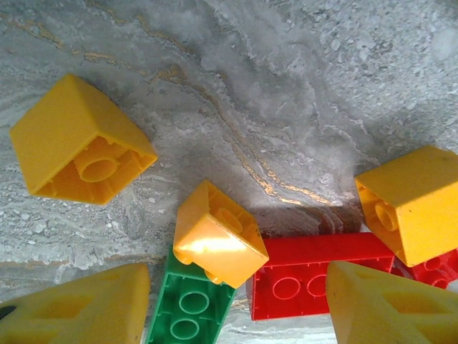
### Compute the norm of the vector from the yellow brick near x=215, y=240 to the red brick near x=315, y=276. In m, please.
0.055 metres

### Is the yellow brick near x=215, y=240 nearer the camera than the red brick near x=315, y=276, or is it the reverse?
the yellow brick

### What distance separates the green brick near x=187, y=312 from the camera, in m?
0.122 metres

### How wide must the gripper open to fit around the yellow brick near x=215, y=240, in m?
0.042 metres

